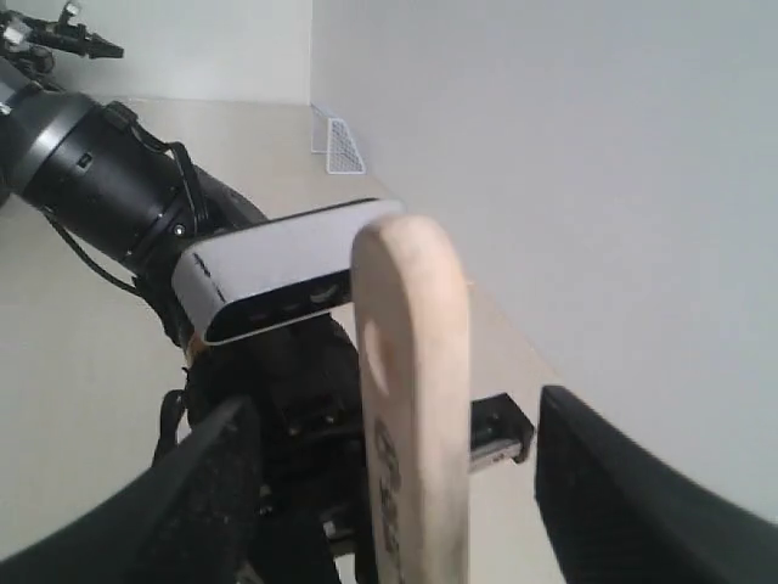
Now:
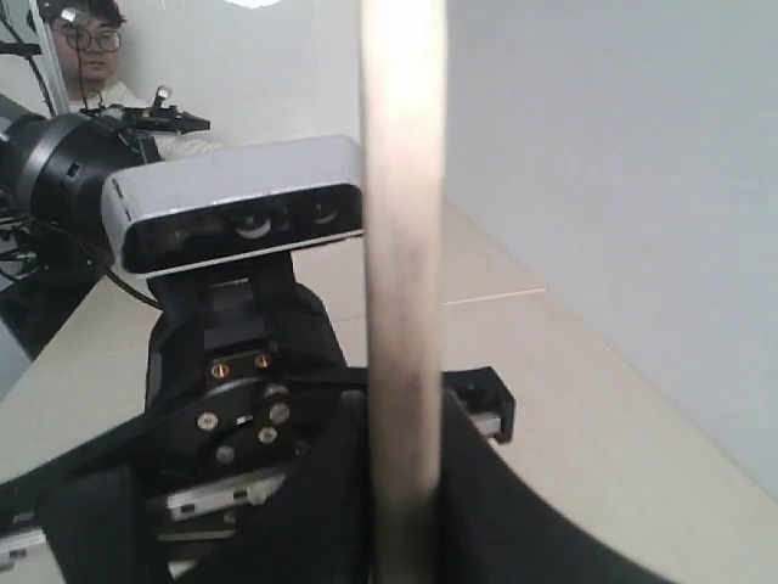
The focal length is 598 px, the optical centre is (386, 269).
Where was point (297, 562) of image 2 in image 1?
on the gripper
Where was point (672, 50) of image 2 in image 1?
[641, 80]
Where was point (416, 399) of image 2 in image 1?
moved
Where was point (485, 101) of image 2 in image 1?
[433, 86]
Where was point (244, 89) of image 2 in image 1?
[166, 22]
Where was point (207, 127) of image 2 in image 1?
[120, 55]
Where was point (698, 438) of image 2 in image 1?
hidden
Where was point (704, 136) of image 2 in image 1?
[659, 168]
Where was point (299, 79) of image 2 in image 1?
[229, 22]
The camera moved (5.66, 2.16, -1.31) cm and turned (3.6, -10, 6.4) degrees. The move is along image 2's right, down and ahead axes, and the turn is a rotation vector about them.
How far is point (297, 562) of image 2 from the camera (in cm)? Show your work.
Match in image 1: it moves with the camera, so can't triangulate
Depth by eye ≈ 6.5 cm
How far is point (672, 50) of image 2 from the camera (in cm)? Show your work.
Match in image 1: (641, 80)
Lens distortion: small
Corrected for the turn = (641, 80) rotated by (-3.6, 10, -6.4) degrees = (745, 70)
Disparity in x = 745 - 672 = 73 px
Pixels from centre = 745 - 386 = 359 px
Depth = (focal length * move right - pixels from centre * move ahead) / disparity = (598 * 5.66 - 359 * (-1.31)) / 73 = (3384.68 - (-470.29)) / 73 = 3854.97 / 73 = 52.8 cm
